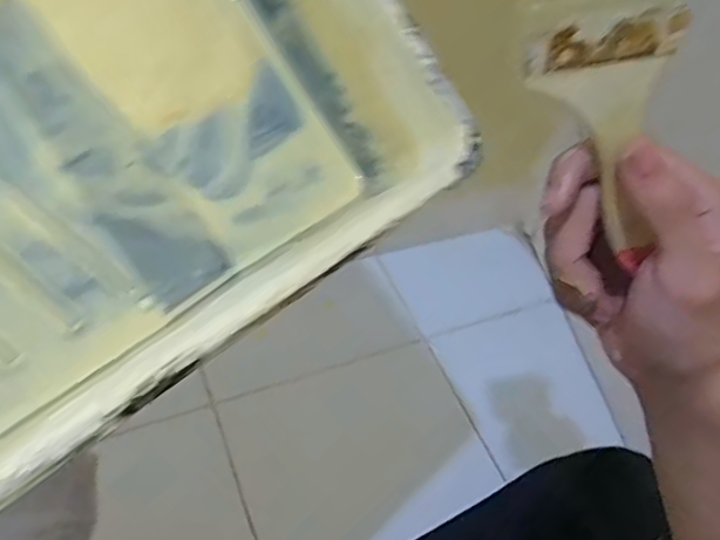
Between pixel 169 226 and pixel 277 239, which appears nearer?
pixel 169 226

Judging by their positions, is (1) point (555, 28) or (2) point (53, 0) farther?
(2) point (53, 0)

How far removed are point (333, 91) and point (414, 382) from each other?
659mm

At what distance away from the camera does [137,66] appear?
27.0 cm

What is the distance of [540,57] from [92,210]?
164mm

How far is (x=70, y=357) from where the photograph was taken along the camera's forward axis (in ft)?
0.72

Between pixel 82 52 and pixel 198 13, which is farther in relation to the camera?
pixel 198 13

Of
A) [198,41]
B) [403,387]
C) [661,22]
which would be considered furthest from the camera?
[403,387]

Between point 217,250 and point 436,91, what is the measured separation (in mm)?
108

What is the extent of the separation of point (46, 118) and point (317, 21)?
11.5 cm

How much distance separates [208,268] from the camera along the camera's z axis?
0.26 metres

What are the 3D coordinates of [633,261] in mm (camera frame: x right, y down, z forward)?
(115, -4, 270)

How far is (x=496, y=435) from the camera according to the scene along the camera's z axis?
2.834 feet

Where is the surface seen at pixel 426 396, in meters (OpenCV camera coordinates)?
(0.091, 0.168, 0.890)

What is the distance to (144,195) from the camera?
25.3 centimetres

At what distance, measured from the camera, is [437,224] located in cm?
96.1

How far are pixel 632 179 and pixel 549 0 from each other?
0.238 ft

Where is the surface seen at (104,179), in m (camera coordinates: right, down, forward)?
(-0.092, -0.033, 0.243)

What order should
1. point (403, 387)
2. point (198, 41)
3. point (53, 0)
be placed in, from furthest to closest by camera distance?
point (403, 387)
point (198, 41)
point (53, 0)

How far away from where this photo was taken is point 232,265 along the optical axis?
0.27 metres

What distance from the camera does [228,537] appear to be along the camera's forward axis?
720mm

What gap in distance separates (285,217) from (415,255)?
2.315 feet

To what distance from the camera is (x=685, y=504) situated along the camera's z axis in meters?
0.34
